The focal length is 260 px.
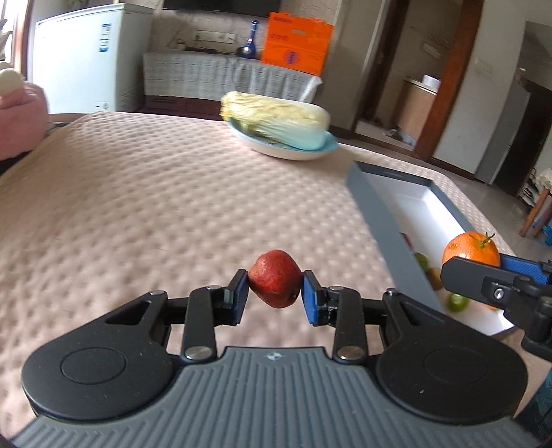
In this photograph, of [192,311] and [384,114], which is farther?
[384,114]

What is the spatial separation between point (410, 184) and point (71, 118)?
72.6 cm

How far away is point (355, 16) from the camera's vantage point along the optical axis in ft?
5.08

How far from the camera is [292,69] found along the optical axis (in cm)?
150.2

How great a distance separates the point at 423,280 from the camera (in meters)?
0.20

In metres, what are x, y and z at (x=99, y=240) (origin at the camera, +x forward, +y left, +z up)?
(0.204, 0.167, -0.024)

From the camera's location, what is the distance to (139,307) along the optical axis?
0.280ft

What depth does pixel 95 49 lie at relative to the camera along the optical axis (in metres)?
1.08

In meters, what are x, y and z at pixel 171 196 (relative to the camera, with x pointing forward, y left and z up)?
(0.282, 0.120, 0.023)

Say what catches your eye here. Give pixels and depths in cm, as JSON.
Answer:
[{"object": "red fruit", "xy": [275, 283], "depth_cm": 13.9}, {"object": "tan quilted cover", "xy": [145, 206], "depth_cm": 25.8}, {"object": "mandarin", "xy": [471, 248], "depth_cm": 11.0}]

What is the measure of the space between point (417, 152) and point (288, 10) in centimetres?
200.4

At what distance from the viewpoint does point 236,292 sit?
11.6 centimetres

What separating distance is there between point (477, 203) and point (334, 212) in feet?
8.58

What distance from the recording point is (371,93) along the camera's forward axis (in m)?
3.06

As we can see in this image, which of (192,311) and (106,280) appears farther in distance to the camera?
(106,280)

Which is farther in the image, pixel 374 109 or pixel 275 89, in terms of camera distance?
pixel 374 109

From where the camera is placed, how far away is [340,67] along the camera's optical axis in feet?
6.01

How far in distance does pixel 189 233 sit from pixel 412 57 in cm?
384.1
